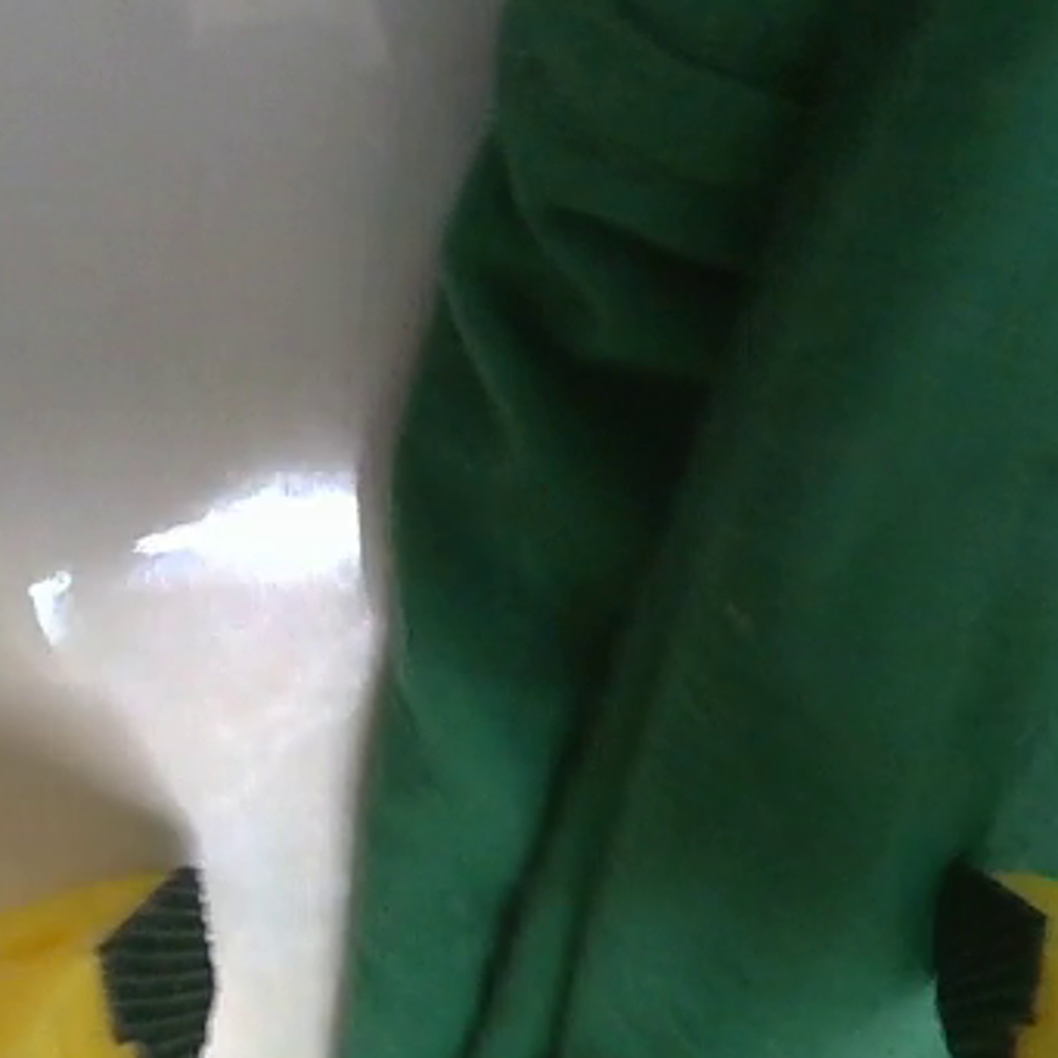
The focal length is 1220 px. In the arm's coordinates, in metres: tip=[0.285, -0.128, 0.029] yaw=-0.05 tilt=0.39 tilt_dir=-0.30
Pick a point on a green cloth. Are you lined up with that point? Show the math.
Green cloth: at (972, 423)
Where the gripper would land: (571, 936)
Gap right in the image ≈ 0.024 m
Gap up in the image ≈ 0.042 m
Image right, in the arm's axes = (cos(yaw), sin(yaw)) = (cos(-0.05), sin(-0.05)) = (0.999, -0.050)
Image up, in the arm's axes = (-sin(yaw), cos(yaw)) = (0.050, 0.999)
Move = gap right · image right + gap up · image up = 0.024 · (0.999, -0.050) + 0.042 · (0.050, 0.999) = (0.026, 0.041) m
New position = tip + move = (0.285, -0.128) + (0.026, 0.041) = (0.311, -0.087) m
Distance to move = √(0.026² + 0.041²) = 0.049 m
Lined up (within 0.02 m)? 0.049 ≥ 0.02, so no
